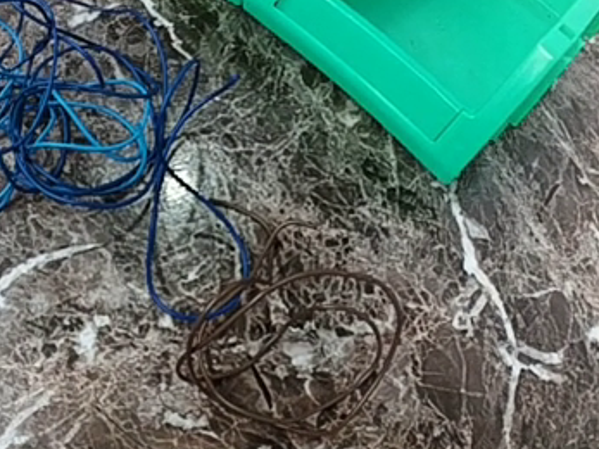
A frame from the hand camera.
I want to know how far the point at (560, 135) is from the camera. Close to 284 millimeters.
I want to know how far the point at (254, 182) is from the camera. Close to 245 millimeters.
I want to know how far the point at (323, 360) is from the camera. Close to 219 millimeters.
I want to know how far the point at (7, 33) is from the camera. Close to 259 millimeters.
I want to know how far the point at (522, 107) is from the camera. Close to 221 millimeters.
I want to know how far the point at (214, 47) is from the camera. Close to 272 millimeters.
